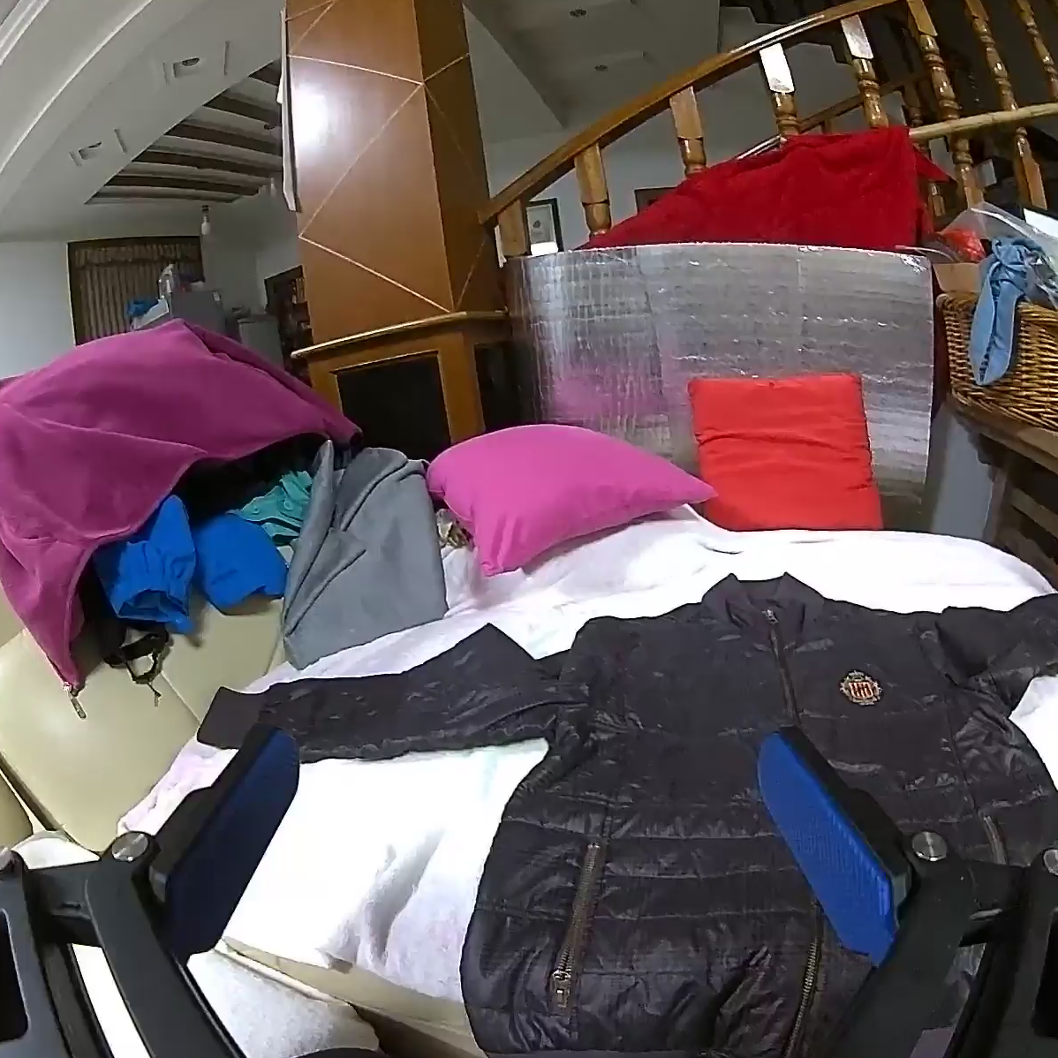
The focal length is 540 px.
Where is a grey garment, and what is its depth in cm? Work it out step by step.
Pixel: (366, 568)
Endpoints: (292, 557), (437, 541)
Apparent span = √((437 − 292)² + (557 − 541)²) = 146 px
Real span ≈ 23.9 cm
Distance = focal length × real span / apparent span = 540 × 23.9 / 146 = 88.4 cm
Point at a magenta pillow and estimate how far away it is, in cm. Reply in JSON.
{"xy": [547, 484], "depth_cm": 78.2}
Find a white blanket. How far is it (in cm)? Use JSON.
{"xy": [371, 871], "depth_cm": 39.9}
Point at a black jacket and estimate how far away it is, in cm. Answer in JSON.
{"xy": [655, 955], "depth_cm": 28.9}
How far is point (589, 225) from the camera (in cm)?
110.3
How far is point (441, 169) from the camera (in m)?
0.92
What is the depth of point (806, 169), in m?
0.84
